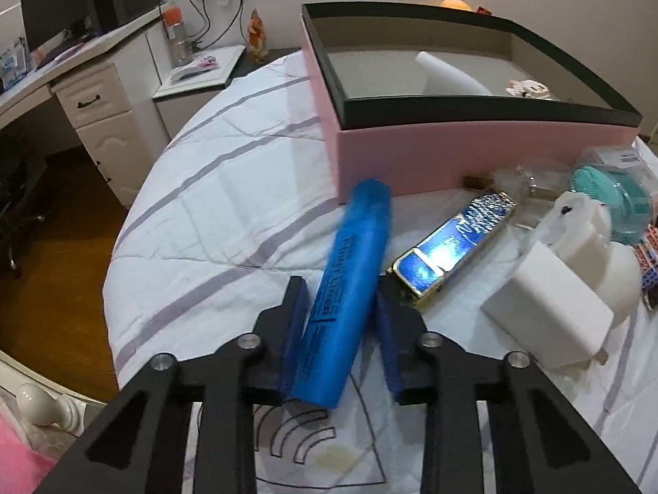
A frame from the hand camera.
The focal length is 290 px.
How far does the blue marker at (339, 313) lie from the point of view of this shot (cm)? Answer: 9.8 cm
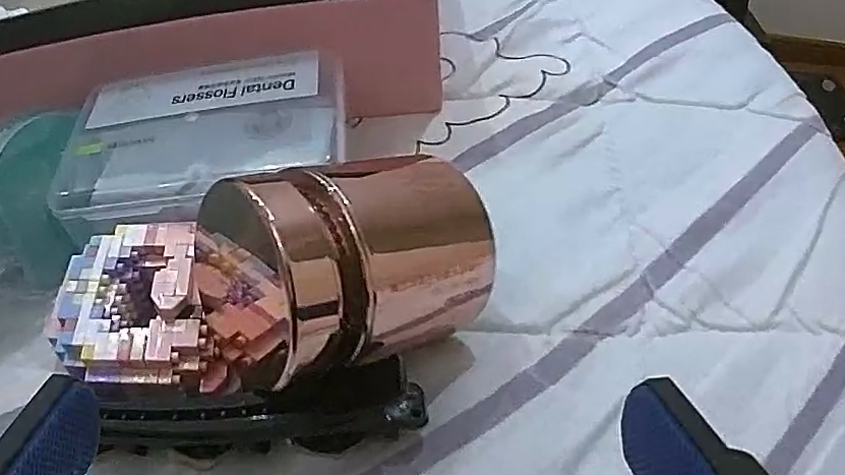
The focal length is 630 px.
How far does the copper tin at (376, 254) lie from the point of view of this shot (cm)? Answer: 12.0 cm
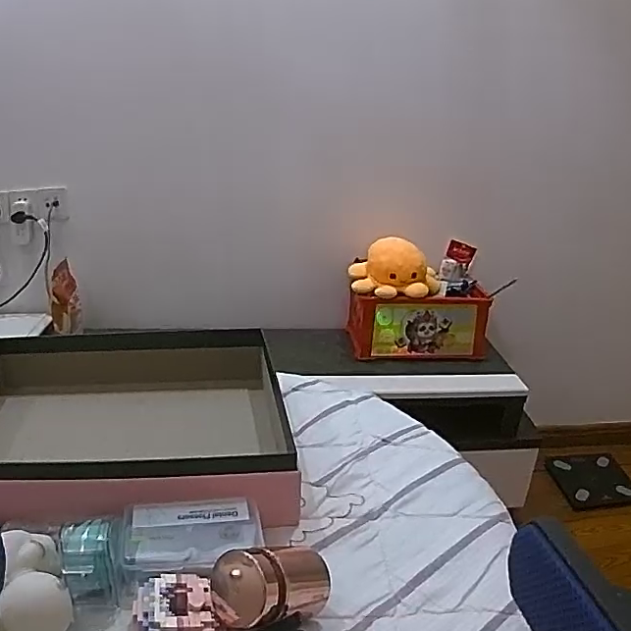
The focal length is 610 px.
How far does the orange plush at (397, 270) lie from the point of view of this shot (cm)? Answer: 134.2 cm
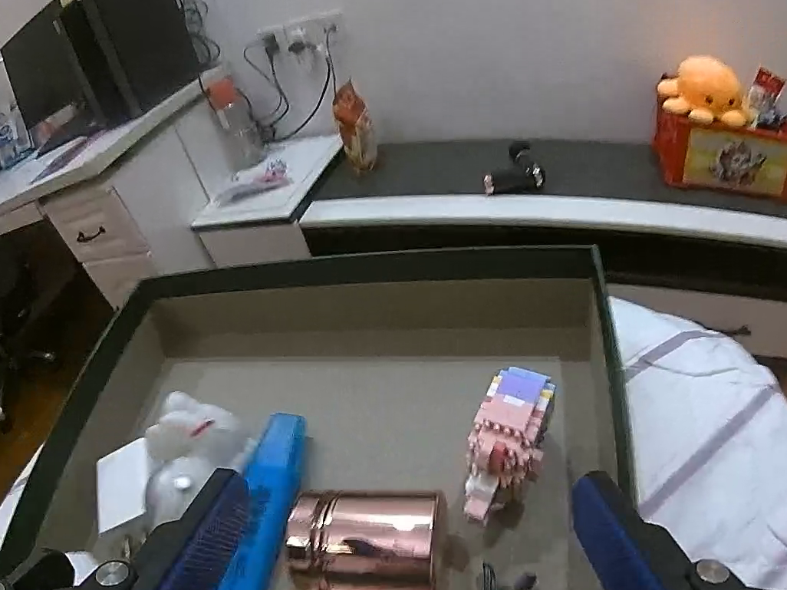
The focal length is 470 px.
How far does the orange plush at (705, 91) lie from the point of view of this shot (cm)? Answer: 68.0 cm
